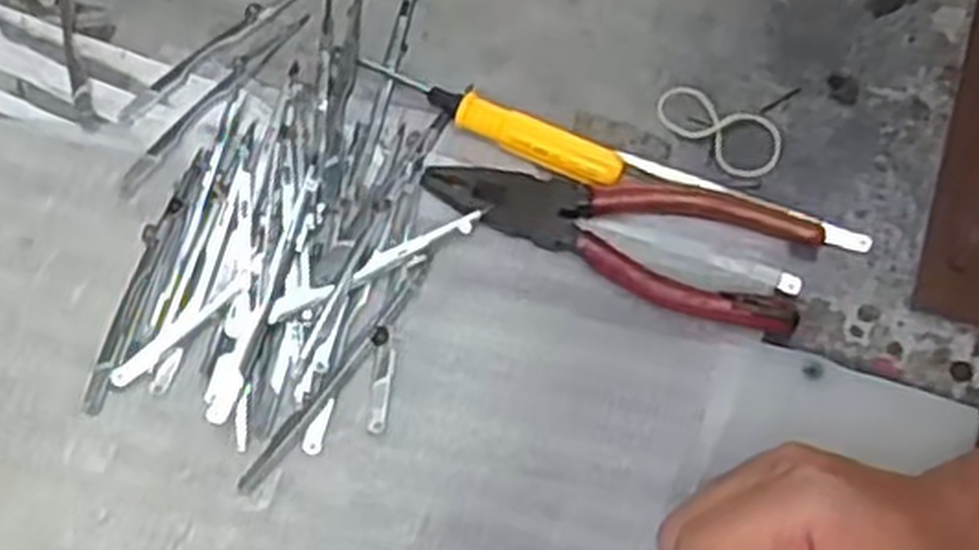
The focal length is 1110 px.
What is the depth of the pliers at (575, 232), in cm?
42.7
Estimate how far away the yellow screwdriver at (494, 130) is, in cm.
45.0
